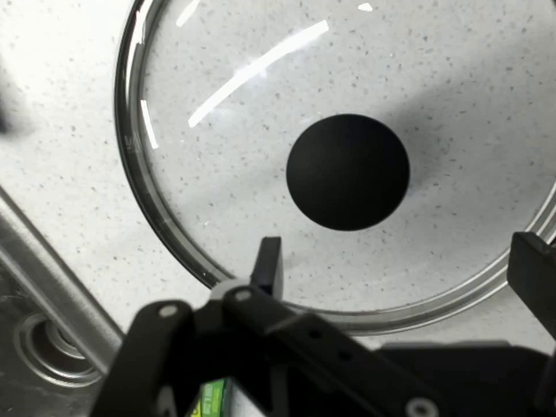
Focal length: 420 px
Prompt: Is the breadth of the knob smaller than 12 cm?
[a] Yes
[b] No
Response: a

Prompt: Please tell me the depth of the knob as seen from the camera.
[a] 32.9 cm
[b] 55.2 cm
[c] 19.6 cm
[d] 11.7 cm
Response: c

